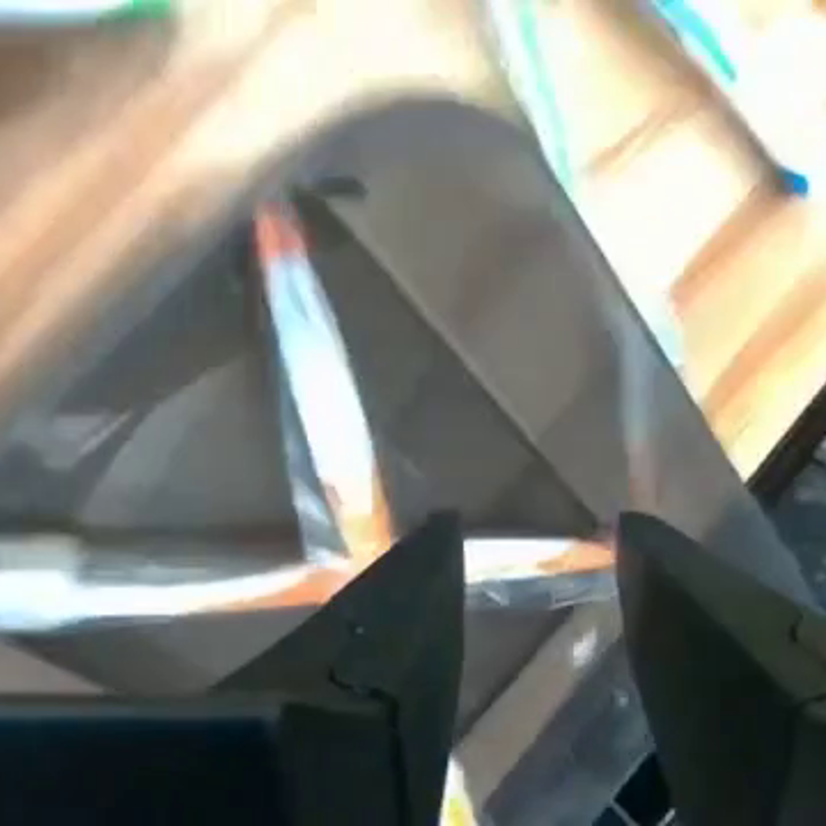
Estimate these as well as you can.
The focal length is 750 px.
end-effector offset to the toothbrush at <705, 35> (millimetres; positive means right and down and forward):
(+55, -86, +133)
